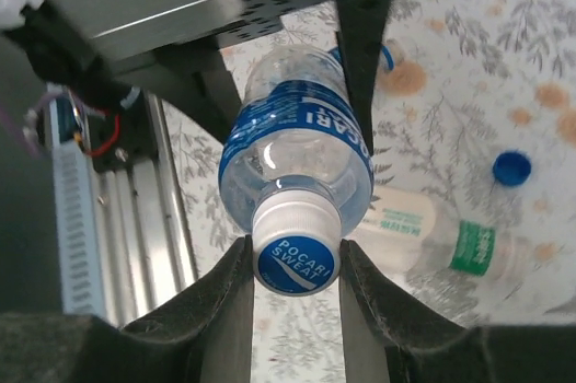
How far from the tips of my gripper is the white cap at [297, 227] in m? approx. 0.019 m
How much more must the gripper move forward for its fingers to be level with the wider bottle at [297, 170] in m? approx. 0.026 m
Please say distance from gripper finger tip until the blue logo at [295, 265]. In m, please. approx. 0.034 m
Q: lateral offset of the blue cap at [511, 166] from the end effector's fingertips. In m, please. 0.185 m right
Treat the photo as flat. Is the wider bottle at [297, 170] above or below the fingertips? above
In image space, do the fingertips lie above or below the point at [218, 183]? below
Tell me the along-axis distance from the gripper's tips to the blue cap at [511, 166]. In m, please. approx. 0.185 m
